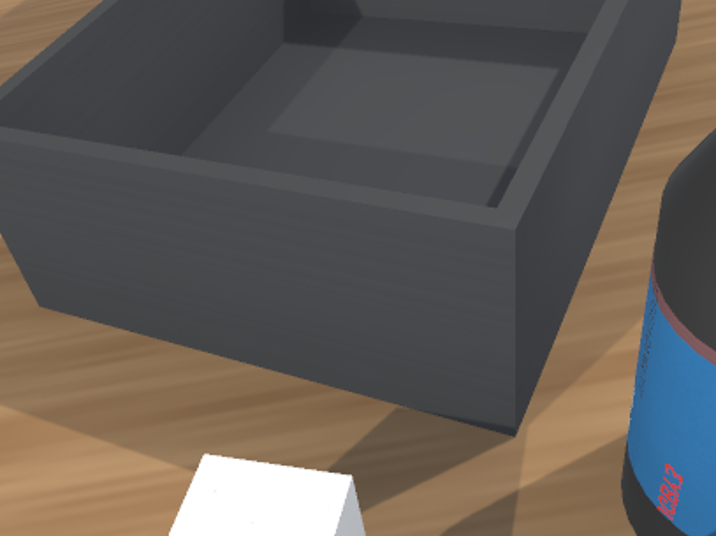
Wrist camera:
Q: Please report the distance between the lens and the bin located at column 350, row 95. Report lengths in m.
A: That's 0.292 metres.
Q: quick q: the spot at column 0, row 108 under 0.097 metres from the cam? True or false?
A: False
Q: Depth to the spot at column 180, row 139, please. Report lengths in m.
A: I'd estimate 0.277 metres.
